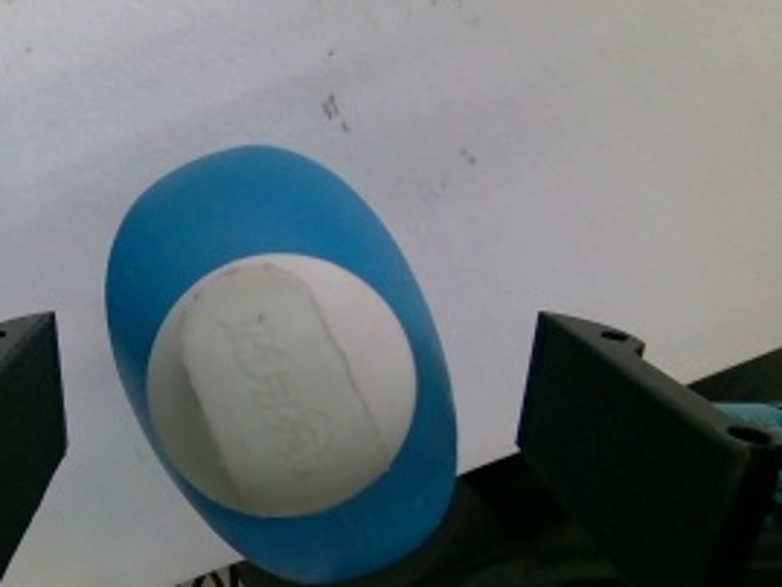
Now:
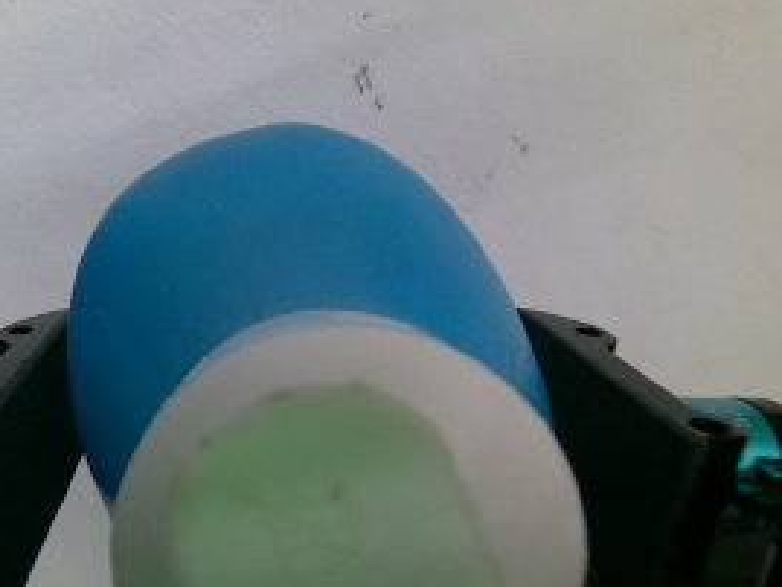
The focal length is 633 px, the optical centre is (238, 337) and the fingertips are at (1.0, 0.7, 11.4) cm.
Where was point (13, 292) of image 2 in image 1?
[35, 302]
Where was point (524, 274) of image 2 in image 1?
[478, 268]
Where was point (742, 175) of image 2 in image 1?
[659, 176]
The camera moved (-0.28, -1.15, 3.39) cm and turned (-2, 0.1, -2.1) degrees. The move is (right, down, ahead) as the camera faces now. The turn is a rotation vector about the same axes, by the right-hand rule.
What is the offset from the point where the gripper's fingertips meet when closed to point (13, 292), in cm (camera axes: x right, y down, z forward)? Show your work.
In image 1: (35, 302)
Lens distortion: small
With the camera's turn undone = (35, 302) rotated by (2, -0.1, 2.1) degrees = (35, 272)
Parallax in x = 35 - 13 = 22 px
Pixels from centre = 35 - 238 = -203 px
Depth = (focal length * move right - pixels from centre * move ahead) / parallax = (633 * (-0.28) - (-203) * 3.39) / 22 = (-177.24 - (-688.17)) / 22 = 510.93 / 22 = 23.2 cm
Right of the camera = (x - centre x) * depth / focal length = (13 - 238) * 23.2 / 633 = -8.2 cm
Down from the camera = (y - centre y) * depth / focal length = (292 - 337) * 23.2 / 633 = -1.6 cm
Offset = (right, down, depth) - fingertips = (-8.2, -1.6, 23.2) - (1.0, 0.7, 11.4) = (-9.2, -2.3, 11.8) cm
Between the fingers? no
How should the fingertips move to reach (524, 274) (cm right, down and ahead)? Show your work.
In image 1: (478, 268)
Lens distortion: small
With the camera's turn undone = (478, 268) rotated by (2, -0.1, 2.1) degrees = (481, 254)
Parallax in x = 481 - 524 = -43 px
Pixels from centre = 481 - 238 = 243 px
Depth = (focal length * move right - pixels from centre * move ahead) / parallax = (633 * (-0.28) - 243 * 3.39) / (-43) = (-177.24 - 823.77) / (-43) = -1001.01 / (-43) = 23.3 cm
Right of the camera = (x - centre x) * depth / focal length = (524 - 238) * 23.3 / 633 = 10.5 cm
Down from the camera = (y - centre y) * depth / focal length = (274 - 337) * 23.3 / 633 = -2.3 cm
Offset = (right, down, depth) - fingertips = (10.5, -2.3, 23.3) - (1.0, 0.7, 11.4) = (9.5, -3.0, 11.9) cm
Between the fingers? no
